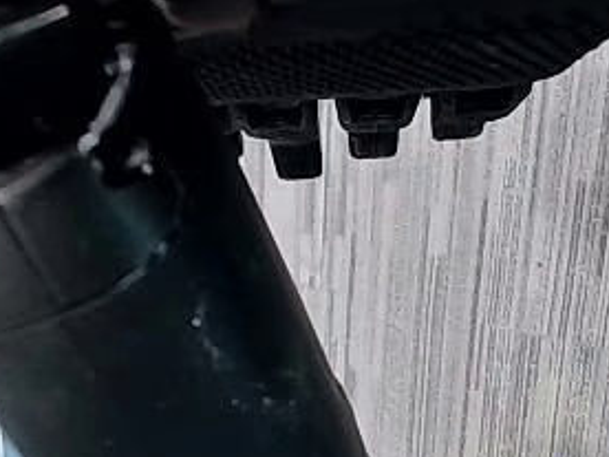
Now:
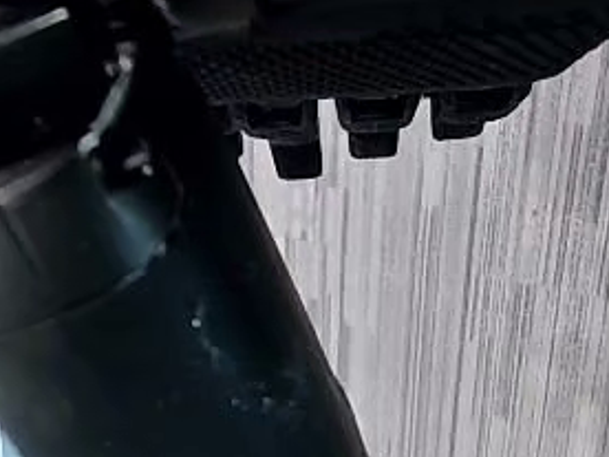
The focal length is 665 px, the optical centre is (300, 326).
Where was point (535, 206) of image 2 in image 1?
[539, 258]
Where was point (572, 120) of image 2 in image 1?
[575, 176]
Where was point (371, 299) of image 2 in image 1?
[378, 346]
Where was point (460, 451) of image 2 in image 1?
out of view
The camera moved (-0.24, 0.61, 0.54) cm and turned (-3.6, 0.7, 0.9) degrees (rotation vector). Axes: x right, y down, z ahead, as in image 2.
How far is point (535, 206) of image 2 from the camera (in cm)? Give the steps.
Match in image 1: (539, 258)
Lens distortion: small
Without the rotation = (539, 258) rotated by (3.6, -0.7, -0.9) degrees = (530, 212)
Parallax in y = 212 - 206 = 6 px, too small to triangulate
Estimated depth ≈ 78.4 cm
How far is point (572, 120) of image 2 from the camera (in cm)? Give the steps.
Match in image 1: (575, 176)
Lens distortion: small
Without the rotation = (575, 176) rotated by (3.6, -0.7, -0.9) degrees = (567, 128)
Parallax in y = 128 - 120 = 8 px, too small to triangulate
Estimated depth ≈ 73.1 cm
